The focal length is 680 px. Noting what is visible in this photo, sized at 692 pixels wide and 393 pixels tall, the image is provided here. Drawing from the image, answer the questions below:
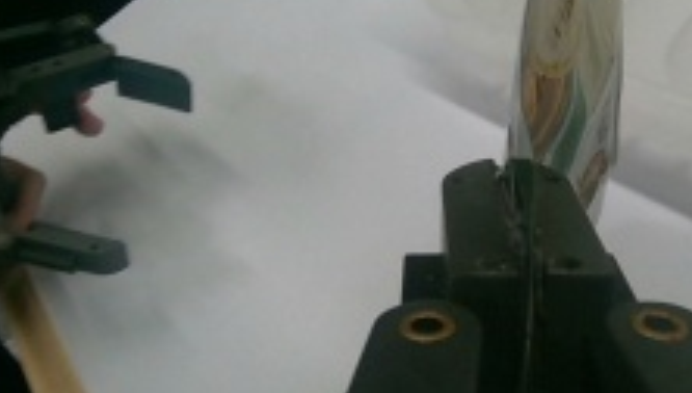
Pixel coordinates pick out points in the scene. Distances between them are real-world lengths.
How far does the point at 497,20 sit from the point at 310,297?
146 millimetres

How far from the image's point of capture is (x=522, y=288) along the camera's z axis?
0.079 meters

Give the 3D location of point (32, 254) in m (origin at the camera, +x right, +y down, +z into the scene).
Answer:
(-0.128, 0.024, 0.303)

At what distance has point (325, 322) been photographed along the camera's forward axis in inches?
11.76

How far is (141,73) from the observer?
0.356 metres

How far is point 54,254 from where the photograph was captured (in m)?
0.303

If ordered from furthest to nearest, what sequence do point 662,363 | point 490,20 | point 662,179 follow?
point 490,20, point 662,179, point 662,363

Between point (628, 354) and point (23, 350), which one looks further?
point (23, 350)

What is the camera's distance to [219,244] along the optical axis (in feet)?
1.164

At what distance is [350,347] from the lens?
0.286 metres

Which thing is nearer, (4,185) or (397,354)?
(397,354)

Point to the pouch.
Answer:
(568, 51)

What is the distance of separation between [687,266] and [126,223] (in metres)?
0.294

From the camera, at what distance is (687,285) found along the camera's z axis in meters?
0.228

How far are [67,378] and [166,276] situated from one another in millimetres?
65

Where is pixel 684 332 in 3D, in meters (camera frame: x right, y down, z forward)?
(0.035, 0.014, 0.066)

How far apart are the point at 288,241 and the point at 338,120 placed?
0.074m

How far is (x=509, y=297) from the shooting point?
0.079 m
